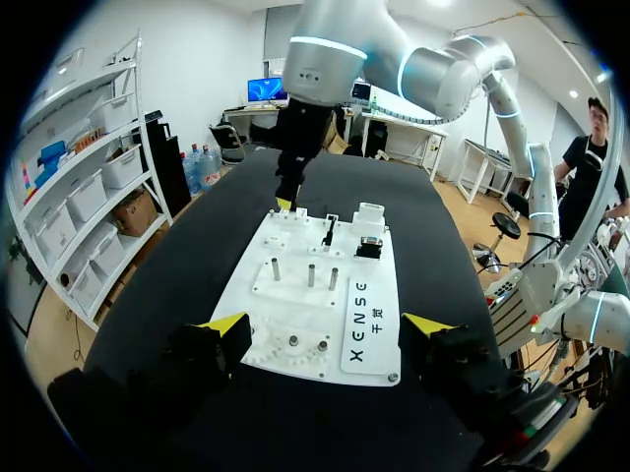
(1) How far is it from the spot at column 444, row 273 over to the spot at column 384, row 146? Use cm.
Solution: 260.8 cm
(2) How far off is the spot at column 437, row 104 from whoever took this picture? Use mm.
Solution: 177 mm
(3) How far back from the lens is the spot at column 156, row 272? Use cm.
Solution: 28.1 cm
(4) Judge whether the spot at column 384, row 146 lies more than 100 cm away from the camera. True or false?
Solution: True
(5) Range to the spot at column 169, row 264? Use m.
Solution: 0.302 m
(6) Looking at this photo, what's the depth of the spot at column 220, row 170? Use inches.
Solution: 75.0 in
